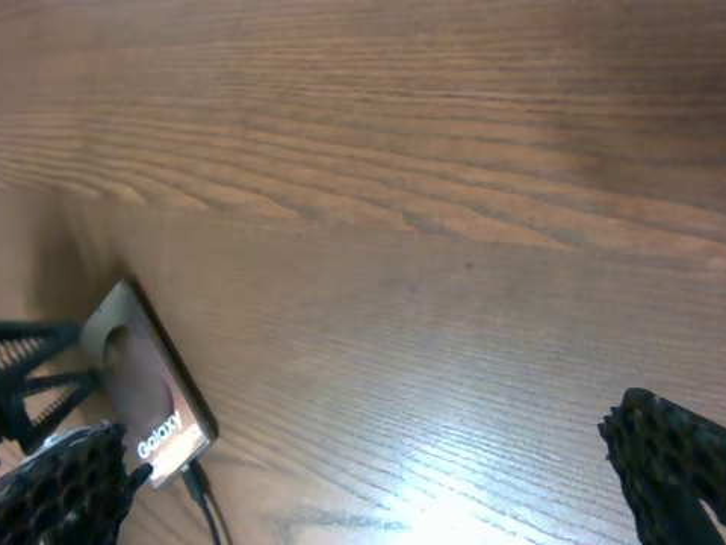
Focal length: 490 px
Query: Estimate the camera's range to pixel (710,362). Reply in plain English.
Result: The image puts pixel (710,362) at a depth of 24.8cm.
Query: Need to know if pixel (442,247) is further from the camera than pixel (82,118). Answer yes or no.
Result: no
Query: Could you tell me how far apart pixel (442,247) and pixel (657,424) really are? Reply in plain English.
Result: As the crow flies, pixel (442,247) to pixel (657,424) is 23.3cm.
